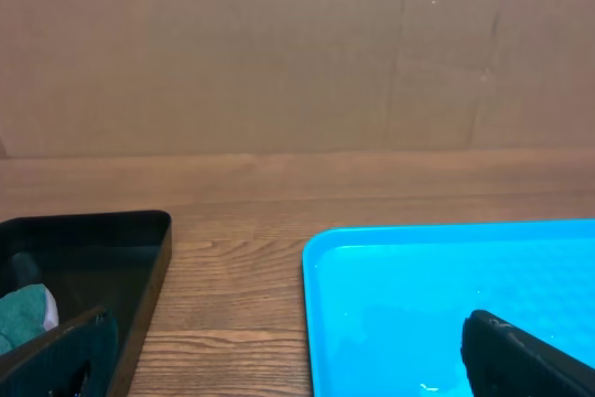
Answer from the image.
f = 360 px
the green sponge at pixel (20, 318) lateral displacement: 20.6 centimetres to the left.
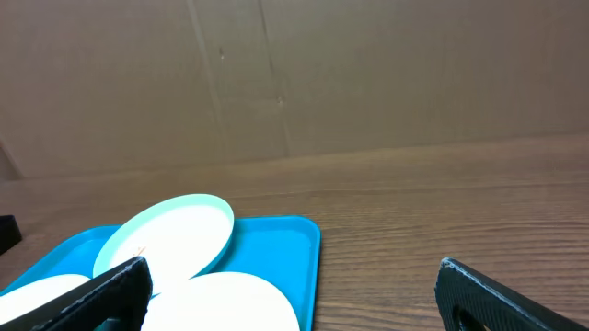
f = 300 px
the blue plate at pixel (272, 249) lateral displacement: 2.6 centimetres to the left.
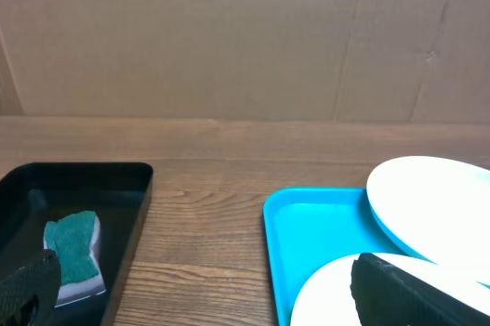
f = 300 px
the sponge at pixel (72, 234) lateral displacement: 13.1 centimetres to the left.
